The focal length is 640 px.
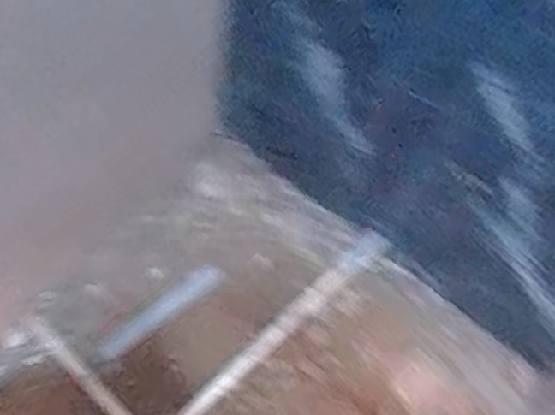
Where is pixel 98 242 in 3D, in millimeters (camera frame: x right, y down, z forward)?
(-398, 78, 1402)

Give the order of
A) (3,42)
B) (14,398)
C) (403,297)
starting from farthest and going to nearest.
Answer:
(403,297)
(14,398)
(3,42)

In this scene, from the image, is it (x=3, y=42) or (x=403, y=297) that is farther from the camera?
(x=403, y=297)

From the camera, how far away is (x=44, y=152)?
3.465ft

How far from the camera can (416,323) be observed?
145.2 cm

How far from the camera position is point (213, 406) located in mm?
1400

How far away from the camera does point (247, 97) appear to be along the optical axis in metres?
1.301

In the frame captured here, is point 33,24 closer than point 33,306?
Yes

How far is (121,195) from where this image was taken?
137.3 centimetres

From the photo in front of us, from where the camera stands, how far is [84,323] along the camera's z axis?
4.584ft

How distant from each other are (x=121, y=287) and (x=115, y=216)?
16.6cm

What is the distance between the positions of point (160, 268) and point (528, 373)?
2.752ft

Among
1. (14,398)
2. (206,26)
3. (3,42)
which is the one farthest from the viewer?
(14,398)

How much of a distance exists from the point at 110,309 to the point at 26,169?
0.476m

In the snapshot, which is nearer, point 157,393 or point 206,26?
point 206,26

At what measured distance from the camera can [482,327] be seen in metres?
1.416

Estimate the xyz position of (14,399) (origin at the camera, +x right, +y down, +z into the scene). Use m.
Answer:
(-0.557, 0.407, 1.320)

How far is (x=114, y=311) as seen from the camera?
1419 millimetres

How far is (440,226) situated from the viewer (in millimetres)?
1392

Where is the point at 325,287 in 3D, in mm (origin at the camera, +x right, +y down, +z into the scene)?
(111, 184, 1472)

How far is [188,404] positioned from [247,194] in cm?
48.1

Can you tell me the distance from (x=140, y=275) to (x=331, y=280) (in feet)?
1.433

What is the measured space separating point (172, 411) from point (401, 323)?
0.545 meters
